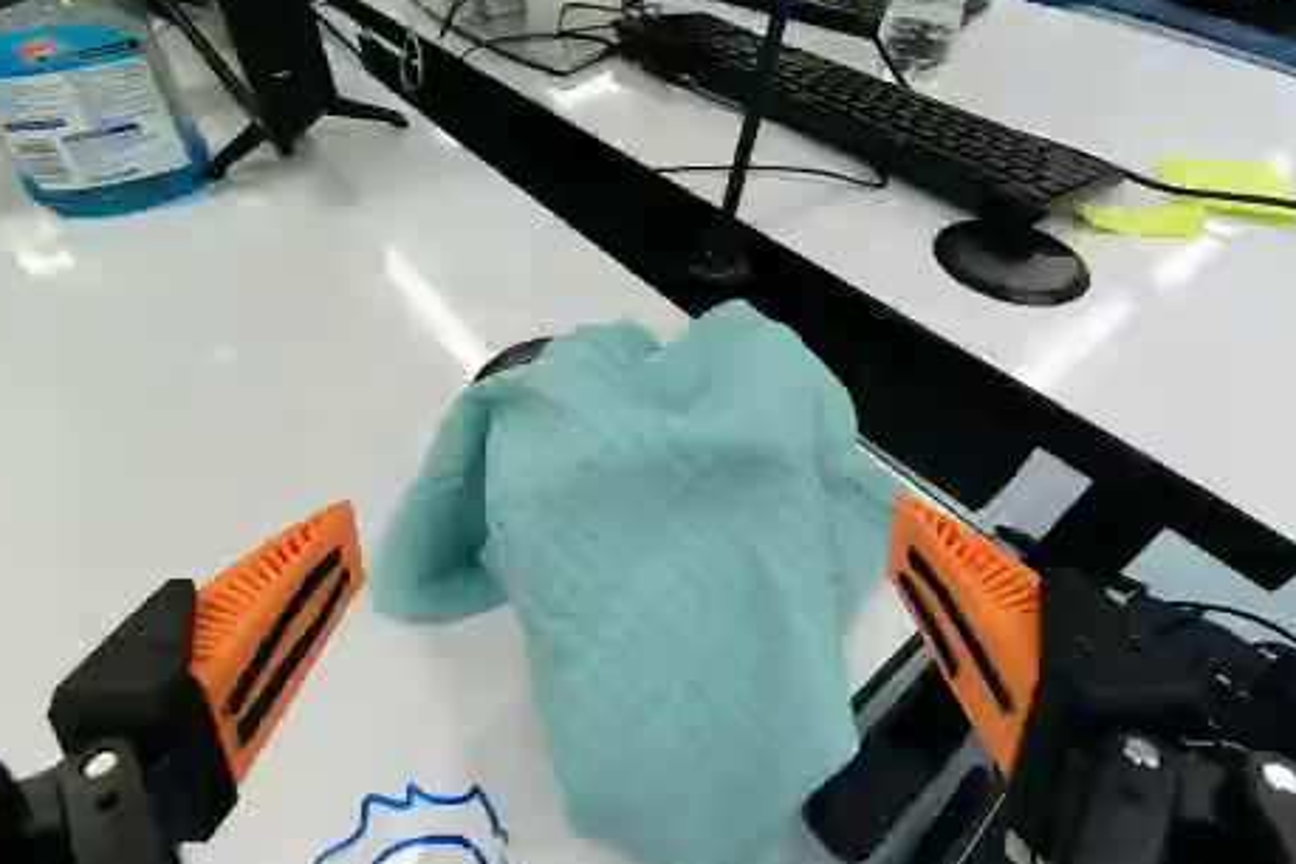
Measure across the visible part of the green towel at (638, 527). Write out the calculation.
Actual span: about 16.0 cm
Endpoints: (500, 375), (847, 758)
Apparent span = sqrt((847 - 500)^2 + (758 - 375)^2) = 517 px
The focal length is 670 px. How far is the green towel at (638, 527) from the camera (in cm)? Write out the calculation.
Depth = focal length * actual span / apparent span = 670 * 16.0 / 517 = 20.7 cm
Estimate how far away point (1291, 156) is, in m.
0.518
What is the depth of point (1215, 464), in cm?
30.6
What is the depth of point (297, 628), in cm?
14.9
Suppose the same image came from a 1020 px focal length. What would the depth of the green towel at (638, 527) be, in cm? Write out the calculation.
Depth = focal length * actual span / apparent span = 1020 * 16.0 / 517 = 31.6 cm
